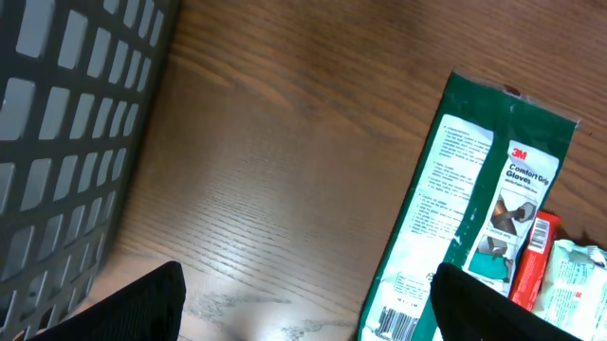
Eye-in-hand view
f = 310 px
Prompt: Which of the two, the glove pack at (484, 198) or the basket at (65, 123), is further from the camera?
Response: The glove pack is further away.

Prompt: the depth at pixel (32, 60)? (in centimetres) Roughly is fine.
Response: That's 13 cm.

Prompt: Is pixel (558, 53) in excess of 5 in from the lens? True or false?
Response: true

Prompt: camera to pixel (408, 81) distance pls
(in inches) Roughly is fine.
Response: Somewhere near 12 in.

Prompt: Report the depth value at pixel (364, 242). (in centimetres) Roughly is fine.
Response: Pixel (364, 242) sits about 31 cm away.

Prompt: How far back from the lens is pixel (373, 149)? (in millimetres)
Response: 298 mm or so.

